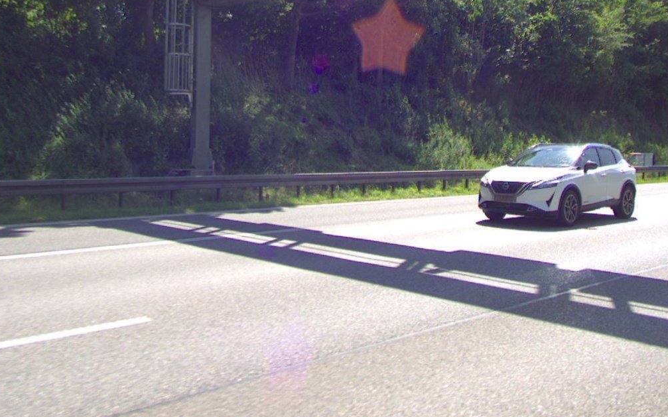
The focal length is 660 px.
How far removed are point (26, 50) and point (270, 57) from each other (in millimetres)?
11373

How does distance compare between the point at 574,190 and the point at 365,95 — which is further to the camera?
the point at 365,95

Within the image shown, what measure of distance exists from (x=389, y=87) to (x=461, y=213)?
17.5 m

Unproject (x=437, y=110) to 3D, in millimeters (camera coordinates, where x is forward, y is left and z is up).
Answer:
(32115, -4987, 4596)

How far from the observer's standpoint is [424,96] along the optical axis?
33.3 metres

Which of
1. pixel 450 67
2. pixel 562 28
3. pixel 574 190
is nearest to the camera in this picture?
pixel 574 190

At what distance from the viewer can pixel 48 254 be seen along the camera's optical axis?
28.5 ft

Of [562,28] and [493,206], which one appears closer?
[493,206]

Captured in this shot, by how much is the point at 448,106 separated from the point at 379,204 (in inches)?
732

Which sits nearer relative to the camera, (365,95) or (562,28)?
(365,95)

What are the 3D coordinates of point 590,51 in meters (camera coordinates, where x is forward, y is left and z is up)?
(44.29, -17.00, 10.10)

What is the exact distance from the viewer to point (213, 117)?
816 inches

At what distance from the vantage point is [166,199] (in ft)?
50.3

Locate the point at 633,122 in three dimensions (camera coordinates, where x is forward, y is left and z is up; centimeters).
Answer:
(5013, -2211, 621)

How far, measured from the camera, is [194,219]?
43.6 feet

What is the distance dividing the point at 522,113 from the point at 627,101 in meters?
14.2

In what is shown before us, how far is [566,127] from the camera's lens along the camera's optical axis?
4014 cm

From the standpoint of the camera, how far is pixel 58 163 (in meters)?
16.6

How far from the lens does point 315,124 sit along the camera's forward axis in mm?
26025

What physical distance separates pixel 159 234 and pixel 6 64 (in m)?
11.1

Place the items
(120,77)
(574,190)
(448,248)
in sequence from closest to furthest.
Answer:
(448,248)
(574,190)
(120,77)

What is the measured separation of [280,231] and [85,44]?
45.3ft

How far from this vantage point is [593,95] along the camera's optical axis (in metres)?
50.8
